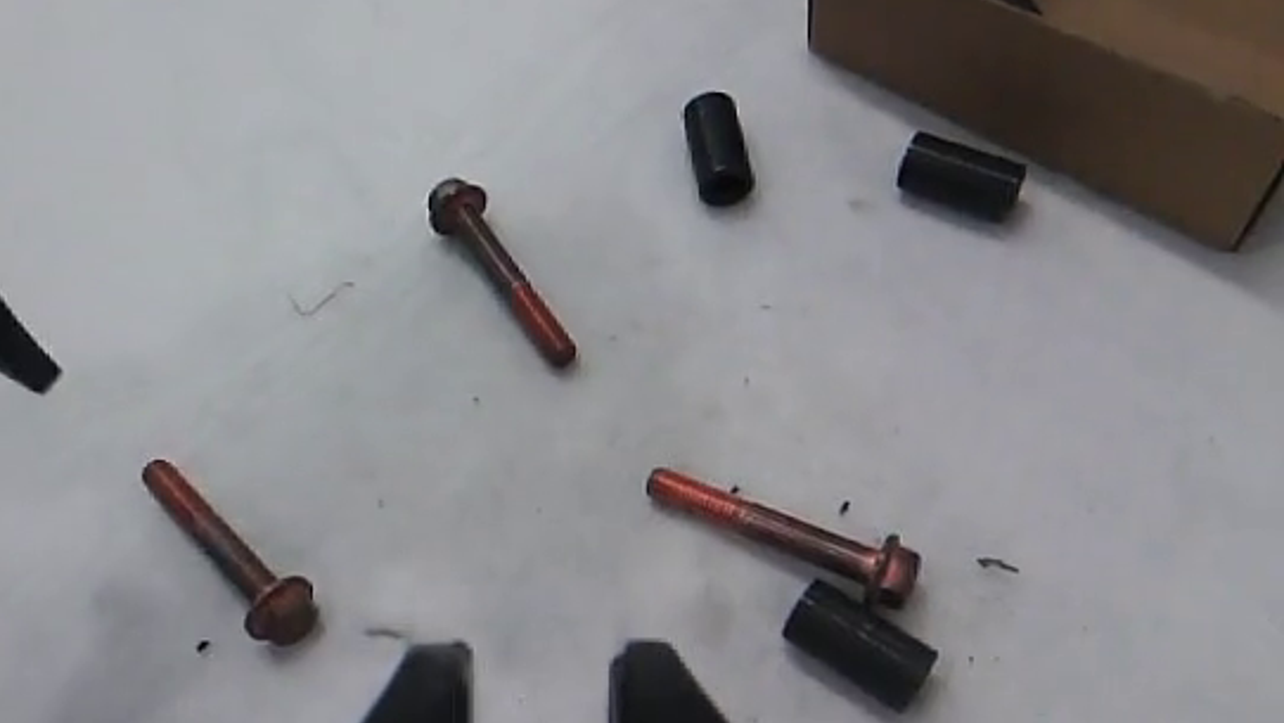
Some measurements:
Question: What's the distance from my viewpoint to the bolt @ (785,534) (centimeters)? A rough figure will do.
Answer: 31

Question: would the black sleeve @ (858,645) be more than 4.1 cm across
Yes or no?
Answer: no

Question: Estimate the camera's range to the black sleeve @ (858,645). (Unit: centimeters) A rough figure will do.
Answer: 28

